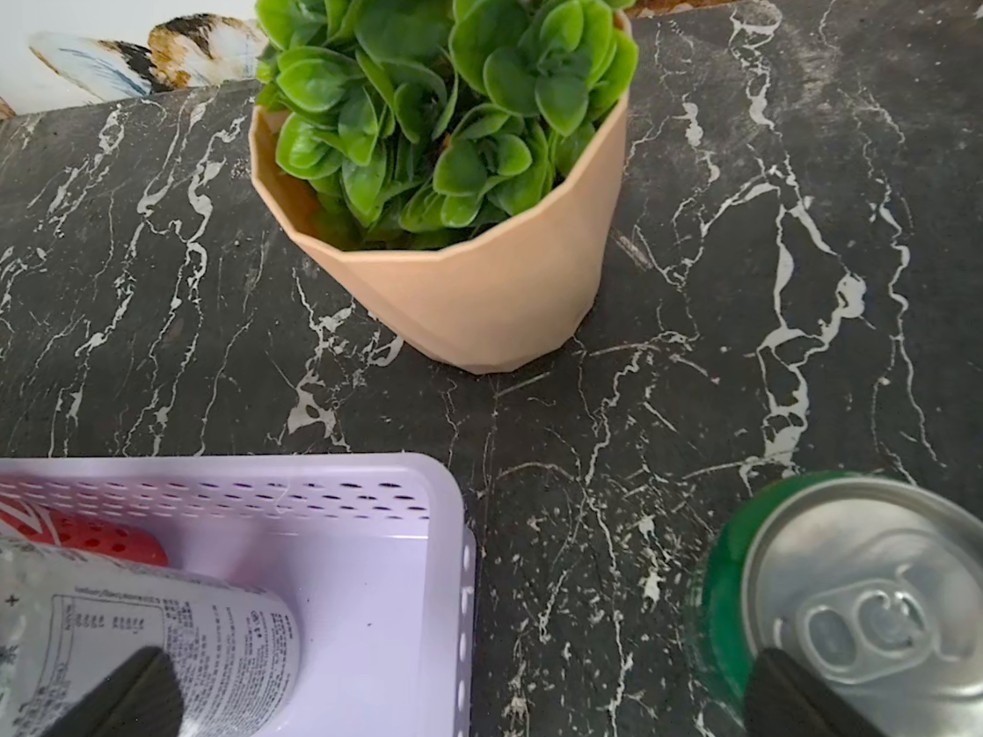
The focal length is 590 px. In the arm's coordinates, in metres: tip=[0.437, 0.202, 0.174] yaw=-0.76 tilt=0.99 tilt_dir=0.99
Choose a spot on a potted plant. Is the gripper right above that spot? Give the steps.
Potted plant: at (443, 66)
Spot straight below the gripper: (569, 683)
Offset right in the picture ≈ -0.010 m
Offset up in the picture ≈ 0.152 m
Picture right, in the arm's axes = (cos(yaw), sin(yaw)) = (cos(-0.76), sin(-0.76)) = (0.725, -0.689)
Picture up, in the arm's axes = (-sin(yaw), cos(yaw)) = (0.689, 0.725)
Move = offset right × picture right + offset up × picture up = -0.010 × (0.725, -0.689) + 0.152 × (0.689, 0.725) = (0.097, 0.117) m
Target = tip + move = (0.437, 0.202) + (0.097, 0.117) = (0.534, 0.319) m
Length of the move = √(0.097² + 0.117²) = 0.152 m
Lined up (within 0.02 m)? 0.152 ≥ 0.02, so no
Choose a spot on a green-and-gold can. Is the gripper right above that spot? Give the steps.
Green-and-gold can: at (859, 576)
Spot straight below the gripper: (569, 683)
Offset right in the picture ≈ 0.073 m
Offset up in the picture ≈ 0.019 m
Picture right, in the arm's axes = (cos(yaw), sin(yaw)) = (cos(-0.76), sin(-0.76)) = (0.725, -0.689)
Picture up, in the arm's axes = (-sin(yaw), cos(yaw)) = (0.689, 0.725)
Move = offset right × picture right + offset up × picture up = 0.073 × (0.725, -0.689) + 0.019 × (0.689, 0.725) = (0.066, -0.037) m
Target = tip + move = (0.437, 0.202) + (0.066, -0.037) = (0.503, 0.165) m
Length of the move = √(0.066² + (-0.037)²) = 0.076 m
Lined up (within 0.02 m)? 0.076 ≥ 0.02, so no
